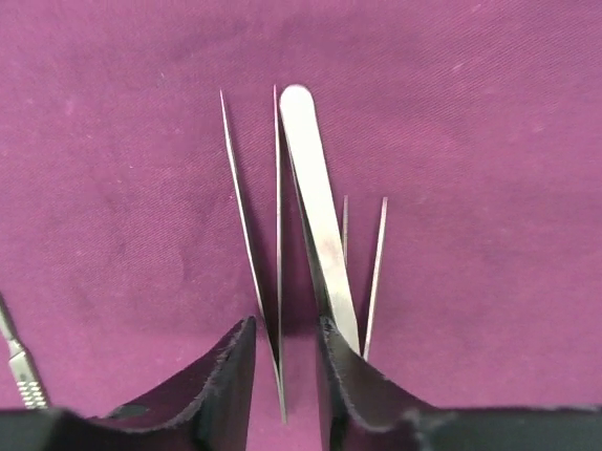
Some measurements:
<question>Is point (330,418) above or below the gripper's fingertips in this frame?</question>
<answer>below</answer>
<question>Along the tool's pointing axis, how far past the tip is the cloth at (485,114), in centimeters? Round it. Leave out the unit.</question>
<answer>3</answer>
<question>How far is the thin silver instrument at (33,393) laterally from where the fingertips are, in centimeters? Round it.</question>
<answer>11 to the left</answer>
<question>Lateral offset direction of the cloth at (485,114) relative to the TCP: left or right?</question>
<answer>right</answer>
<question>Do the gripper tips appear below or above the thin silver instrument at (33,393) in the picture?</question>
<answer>above</answer>
